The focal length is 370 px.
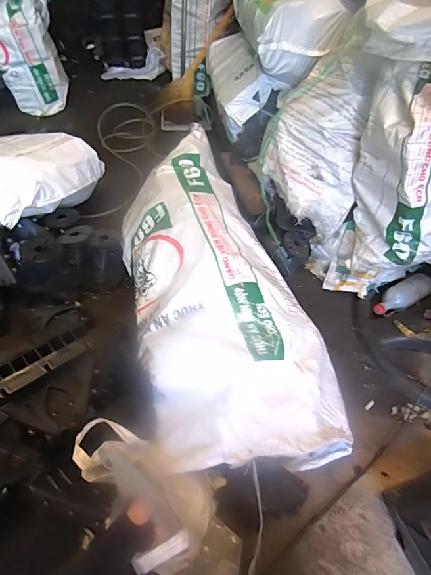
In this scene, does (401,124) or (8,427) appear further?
(401,124)

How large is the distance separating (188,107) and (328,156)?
1.292 m

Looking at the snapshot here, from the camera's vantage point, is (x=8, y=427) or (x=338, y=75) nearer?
(x=8, y=427)

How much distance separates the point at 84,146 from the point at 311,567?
1461 mm

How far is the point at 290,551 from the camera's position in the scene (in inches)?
31.14

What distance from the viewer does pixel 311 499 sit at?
0.841 m

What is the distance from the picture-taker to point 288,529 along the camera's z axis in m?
0.807

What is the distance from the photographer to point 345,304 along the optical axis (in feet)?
4.050

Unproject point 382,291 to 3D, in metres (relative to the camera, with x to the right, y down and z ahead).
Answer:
(0.534, 0.013, 1.184)

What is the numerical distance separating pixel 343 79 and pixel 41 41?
1795 millimetres

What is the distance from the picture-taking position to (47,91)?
2172 millimetres

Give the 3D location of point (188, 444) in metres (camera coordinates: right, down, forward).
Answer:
(-0.052, 0.305, 0.697)

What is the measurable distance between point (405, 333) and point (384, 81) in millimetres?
673

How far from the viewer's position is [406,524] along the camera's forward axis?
0.794 metres

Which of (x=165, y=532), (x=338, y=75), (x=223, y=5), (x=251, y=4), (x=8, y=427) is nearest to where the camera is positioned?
(x=165, y=532)

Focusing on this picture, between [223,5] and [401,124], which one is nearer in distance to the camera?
[401,124]

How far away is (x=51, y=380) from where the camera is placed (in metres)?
0.782

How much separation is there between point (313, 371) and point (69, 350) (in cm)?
53.7

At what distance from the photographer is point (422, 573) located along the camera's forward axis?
73.6 cm

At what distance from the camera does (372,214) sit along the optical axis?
3.516 feet

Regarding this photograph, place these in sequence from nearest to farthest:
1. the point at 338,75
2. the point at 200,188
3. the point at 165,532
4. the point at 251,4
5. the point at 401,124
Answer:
the point at 165,532 < the point at 401,124 < the point at 200,188 < the point at 338,75 < the point at 251,4

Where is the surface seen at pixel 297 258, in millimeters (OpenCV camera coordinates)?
(293, -101, 1325)

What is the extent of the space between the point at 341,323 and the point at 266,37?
38.45 inches
